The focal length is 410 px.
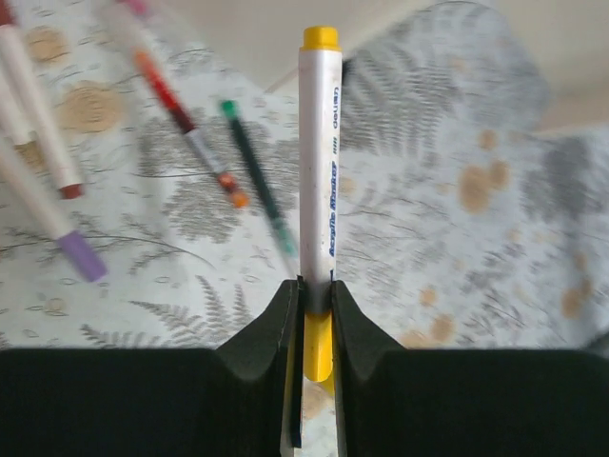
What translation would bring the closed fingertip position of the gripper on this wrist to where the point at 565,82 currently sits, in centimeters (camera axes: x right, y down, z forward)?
(12.0, -9.0, 4.0)

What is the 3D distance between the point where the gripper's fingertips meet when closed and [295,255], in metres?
0.16

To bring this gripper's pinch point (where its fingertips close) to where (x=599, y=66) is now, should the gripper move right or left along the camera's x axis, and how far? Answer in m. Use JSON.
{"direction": "right", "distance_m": 0.124}

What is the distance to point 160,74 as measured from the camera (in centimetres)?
26.2

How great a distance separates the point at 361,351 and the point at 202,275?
211 millimetres

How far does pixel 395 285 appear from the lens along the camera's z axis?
1.158ft

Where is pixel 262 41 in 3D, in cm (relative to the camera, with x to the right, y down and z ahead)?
(-2.4, -10.9, 24.1)

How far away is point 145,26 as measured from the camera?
25.8cm

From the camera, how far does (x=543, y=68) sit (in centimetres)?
18.9

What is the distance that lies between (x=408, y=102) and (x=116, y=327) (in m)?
0.29

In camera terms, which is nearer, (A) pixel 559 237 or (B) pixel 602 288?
(A) pixel 559 237

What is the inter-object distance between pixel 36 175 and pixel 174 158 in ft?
0.25

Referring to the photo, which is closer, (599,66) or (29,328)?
(599,66)

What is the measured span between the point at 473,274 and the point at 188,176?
28.8 cm

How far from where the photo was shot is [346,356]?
7.7 cm

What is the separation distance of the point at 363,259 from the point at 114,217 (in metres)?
0.19

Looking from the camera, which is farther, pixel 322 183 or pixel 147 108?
pixel 147 108

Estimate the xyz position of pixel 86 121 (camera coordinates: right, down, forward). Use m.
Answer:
(-0.127, -0.062, 0.244)

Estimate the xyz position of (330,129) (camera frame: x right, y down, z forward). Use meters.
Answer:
(0.008, -0.031, 0.127)

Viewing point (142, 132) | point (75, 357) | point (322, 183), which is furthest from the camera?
point (142, 132)

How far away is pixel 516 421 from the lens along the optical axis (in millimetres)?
30

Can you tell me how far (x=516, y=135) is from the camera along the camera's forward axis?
0.43m

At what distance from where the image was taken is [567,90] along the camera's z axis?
0.19m

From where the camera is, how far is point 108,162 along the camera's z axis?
24.9cm

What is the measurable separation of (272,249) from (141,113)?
0.12 m

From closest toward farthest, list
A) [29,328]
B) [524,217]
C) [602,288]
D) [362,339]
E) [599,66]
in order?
[362,339], [599,66], [29,328], [524,217], [602,288]

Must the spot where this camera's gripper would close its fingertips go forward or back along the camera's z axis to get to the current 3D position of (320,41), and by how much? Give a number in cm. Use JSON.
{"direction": "back", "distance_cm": 3.1}
